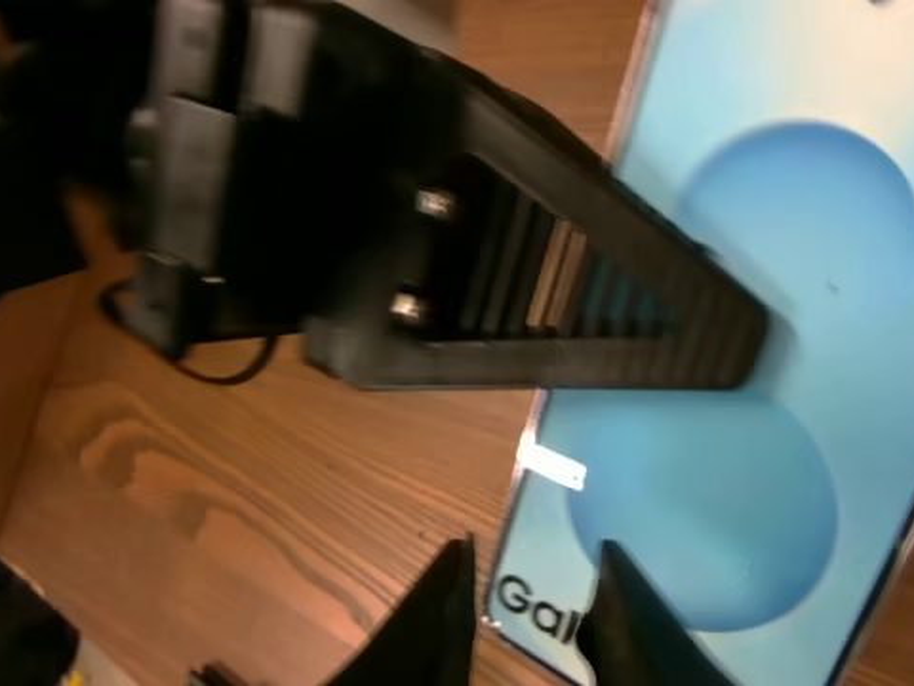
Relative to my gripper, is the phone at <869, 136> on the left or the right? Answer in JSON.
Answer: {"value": "right"}
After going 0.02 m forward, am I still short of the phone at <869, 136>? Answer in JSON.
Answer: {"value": true}
